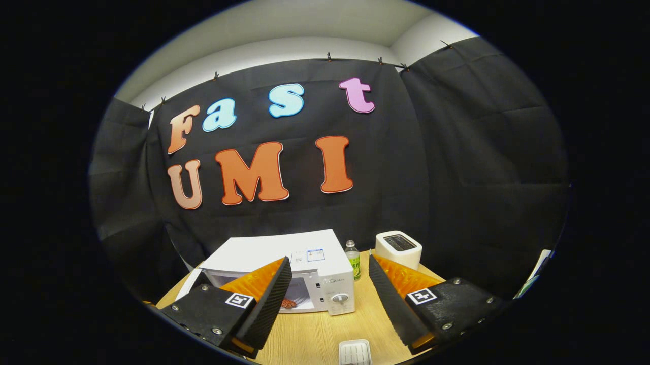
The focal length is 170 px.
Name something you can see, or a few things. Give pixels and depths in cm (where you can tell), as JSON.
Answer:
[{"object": "food", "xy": [288, 303], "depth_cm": 35.8}, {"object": "table", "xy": [315, 334]}]

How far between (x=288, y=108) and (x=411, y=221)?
1030 mm

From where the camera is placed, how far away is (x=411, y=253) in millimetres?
467

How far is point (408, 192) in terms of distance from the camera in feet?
2.872

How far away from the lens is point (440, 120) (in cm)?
72.7

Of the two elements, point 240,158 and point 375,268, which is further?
point 240,158

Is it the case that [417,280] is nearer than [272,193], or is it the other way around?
[417,280]

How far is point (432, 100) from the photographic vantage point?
0.720 meters

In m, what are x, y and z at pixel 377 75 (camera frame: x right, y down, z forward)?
(0.338, -0.849, 0.813)

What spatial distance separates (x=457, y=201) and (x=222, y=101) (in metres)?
1.504

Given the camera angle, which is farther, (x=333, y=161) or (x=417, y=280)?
(x=333, y=161)

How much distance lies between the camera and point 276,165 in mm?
746

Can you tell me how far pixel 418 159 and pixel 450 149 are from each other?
0.224 m

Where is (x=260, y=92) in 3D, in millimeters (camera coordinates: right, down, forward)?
(-376, -596, 700)

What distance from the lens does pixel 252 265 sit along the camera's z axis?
36.4 cm

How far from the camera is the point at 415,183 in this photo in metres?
0.875

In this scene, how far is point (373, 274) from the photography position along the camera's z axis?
0.428ft

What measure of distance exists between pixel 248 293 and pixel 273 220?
2.423 feet
